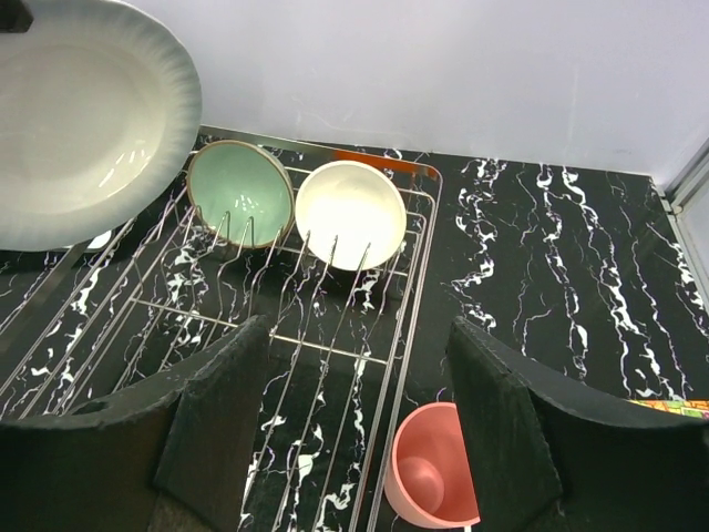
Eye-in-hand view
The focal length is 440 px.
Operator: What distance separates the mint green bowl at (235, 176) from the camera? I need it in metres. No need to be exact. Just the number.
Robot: 0.47
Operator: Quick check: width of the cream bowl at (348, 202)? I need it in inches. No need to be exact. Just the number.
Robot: 5
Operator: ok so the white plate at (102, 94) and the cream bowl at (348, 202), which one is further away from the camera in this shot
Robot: cream bowl
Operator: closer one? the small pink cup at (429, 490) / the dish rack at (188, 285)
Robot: small pink cup
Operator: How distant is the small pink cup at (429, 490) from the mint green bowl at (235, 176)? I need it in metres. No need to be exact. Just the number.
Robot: 0.36
